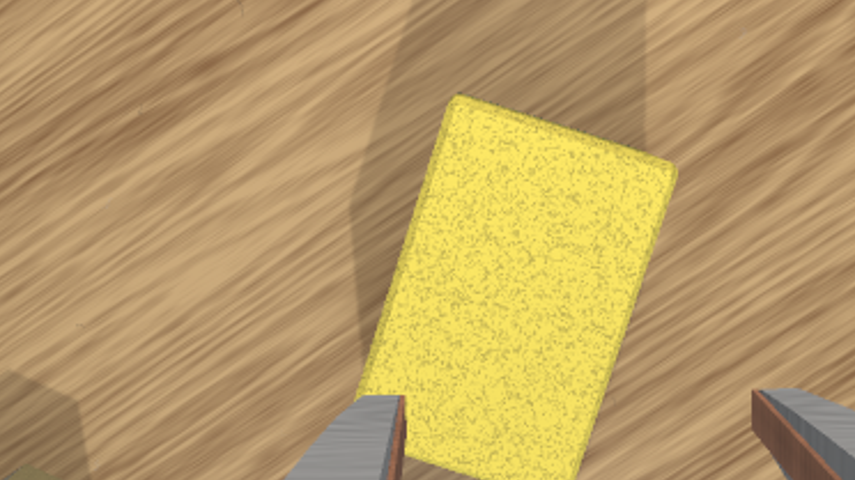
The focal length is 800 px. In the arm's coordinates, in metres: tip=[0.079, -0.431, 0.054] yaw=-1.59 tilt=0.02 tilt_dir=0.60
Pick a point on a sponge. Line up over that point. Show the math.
Sponge: at (515, 292)
Going straight down, the gripper lands at: (549, 329)
Offset right in the picture ≈ -0.008 m
Offset up in the picture ≈ 0.010 m
Picture right, in the arm's axes = (cos(yaw), sin(yaw)) = (cos(-1.59), sin(-1.59)) = (-0.019, -1.000)
Picture up, in the arm's axes = (-sin(yaw), cos(yaw)) = (1.000, -0.019)
Move = offset right · picture right + offset up · picture up = -0.008 · (-0.019, -1.000) + 0.010 · (1.000, -0.019) = (0.010, 0.008) m
New position = tip + move = (0.079, -0.431) + (0.010, 0.008) = (0.089, -0.423) m
Length of the move = √(0.010² + 0.008²) = 0.013 m
Lined up before the move (within 0.02 m)? 0.013 < 0.02, so yes
